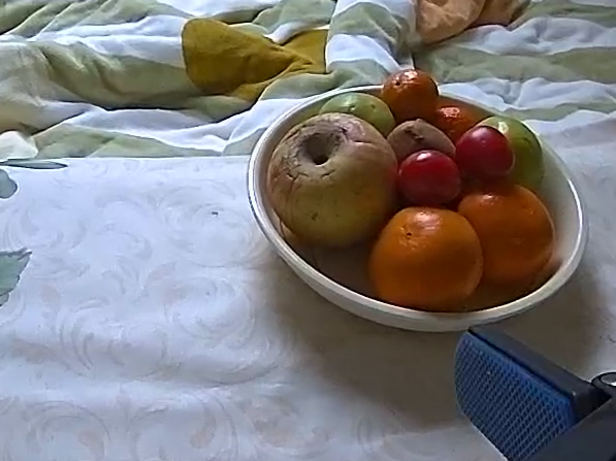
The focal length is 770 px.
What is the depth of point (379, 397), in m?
0.343
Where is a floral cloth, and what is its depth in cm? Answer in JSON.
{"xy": [166, 348], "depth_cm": 36.7}
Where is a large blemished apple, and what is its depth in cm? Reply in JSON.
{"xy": [328, 178], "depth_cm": 37.4}
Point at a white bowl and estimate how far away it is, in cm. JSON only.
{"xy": [566, 257], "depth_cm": 37.5}
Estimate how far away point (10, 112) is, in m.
0.790
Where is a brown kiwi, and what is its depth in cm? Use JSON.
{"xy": [420, 137], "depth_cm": 39.4}
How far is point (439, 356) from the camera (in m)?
0.360
